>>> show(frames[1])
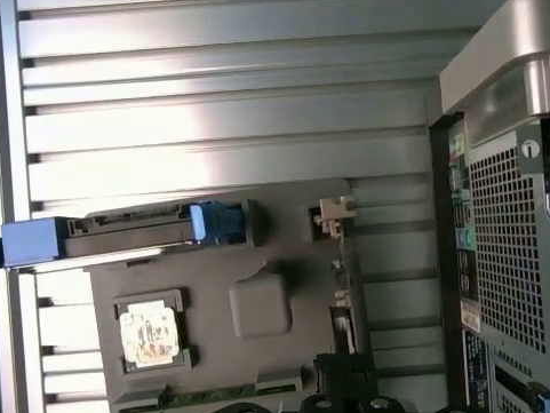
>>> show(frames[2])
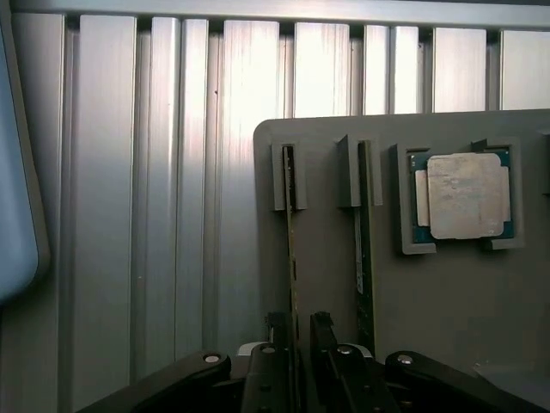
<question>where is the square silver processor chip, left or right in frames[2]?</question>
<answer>Right.</answer>
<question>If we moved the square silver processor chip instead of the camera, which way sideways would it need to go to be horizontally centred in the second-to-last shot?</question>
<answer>Right.</answer>
